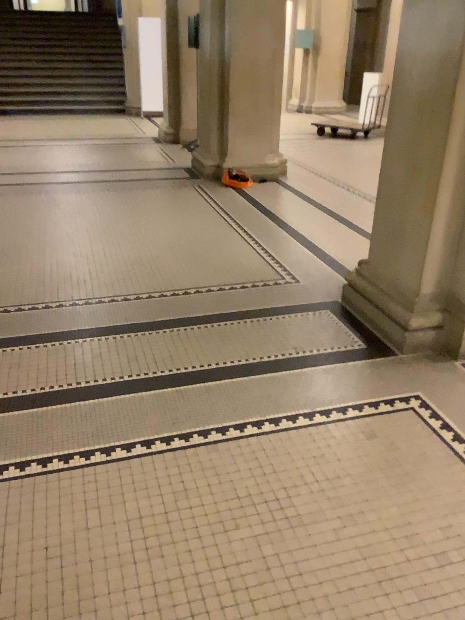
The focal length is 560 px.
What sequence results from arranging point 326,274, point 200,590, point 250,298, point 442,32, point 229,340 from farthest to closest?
point 326,274 > point 250,298 > point 229,340 > point 442,32 > point 200,590

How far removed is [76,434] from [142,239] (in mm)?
2499

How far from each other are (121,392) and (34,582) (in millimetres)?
1011

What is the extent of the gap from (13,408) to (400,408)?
1.72 metres

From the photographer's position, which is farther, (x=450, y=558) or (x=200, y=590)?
(x=450, y=558)

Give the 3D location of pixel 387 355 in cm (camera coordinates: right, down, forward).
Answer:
(81, 24, 294)

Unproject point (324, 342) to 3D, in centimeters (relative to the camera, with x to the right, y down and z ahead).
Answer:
(50, 18, 305)

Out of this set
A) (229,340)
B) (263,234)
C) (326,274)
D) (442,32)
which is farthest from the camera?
(263,234)

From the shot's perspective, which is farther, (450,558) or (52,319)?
(52,319)

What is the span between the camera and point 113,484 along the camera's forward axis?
207cm

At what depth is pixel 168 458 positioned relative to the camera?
2.20 m

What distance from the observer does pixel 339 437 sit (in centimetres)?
234

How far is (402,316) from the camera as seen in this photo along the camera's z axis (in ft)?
9.93

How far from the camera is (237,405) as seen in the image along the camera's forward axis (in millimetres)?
2526

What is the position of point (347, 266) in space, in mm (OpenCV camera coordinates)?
(864, -328, 4189)

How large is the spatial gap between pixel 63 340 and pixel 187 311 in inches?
29.6

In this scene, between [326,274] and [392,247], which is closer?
[392,247]

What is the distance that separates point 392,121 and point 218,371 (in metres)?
1.63

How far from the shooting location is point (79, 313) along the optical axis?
3.34 m

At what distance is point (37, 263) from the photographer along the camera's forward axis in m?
4.07

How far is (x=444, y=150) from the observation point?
2.59 m

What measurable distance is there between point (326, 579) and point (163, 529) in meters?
0.55

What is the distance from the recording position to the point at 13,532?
72.9 inches
